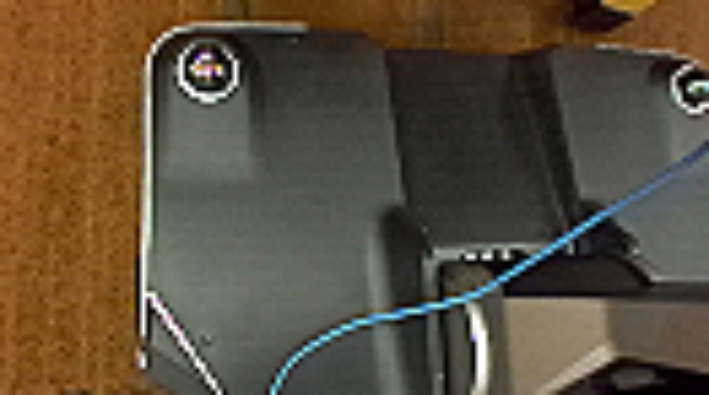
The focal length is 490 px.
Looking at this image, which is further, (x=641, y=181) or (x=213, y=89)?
(x=641, y=181)

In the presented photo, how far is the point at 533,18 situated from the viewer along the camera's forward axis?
2.888 ft

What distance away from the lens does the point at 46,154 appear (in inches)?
25.46

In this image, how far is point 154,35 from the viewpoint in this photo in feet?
2.290

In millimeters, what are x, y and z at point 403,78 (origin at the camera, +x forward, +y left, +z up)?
(515, -50, 123)

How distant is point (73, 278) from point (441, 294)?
1.665 feet

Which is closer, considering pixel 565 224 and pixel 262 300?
pixel 262 300

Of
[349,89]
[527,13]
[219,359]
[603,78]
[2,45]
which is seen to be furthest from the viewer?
[527,13]

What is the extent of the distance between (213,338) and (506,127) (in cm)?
36.5

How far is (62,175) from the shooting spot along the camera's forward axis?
2.128 ft

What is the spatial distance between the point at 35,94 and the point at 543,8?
0.820m

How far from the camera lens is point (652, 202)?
534 millimetres

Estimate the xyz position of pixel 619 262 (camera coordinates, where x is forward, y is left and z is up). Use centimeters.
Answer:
(42.3, -22.6, -5.6)

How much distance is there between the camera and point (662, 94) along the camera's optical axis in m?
0.565

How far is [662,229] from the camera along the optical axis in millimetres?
533

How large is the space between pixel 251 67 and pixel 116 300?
401 millimetres

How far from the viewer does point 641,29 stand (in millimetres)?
942

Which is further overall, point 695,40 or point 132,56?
point 695,40

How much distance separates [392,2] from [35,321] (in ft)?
2.300

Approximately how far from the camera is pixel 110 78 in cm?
67.7

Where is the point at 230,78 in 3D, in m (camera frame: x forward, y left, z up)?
(0.434, 0.110, 0.105)

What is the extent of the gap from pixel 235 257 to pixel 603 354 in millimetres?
277

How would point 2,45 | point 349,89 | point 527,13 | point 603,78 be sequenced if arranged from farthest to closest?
point 527,13 → point 2,45 → point 603,78 → point 349,89
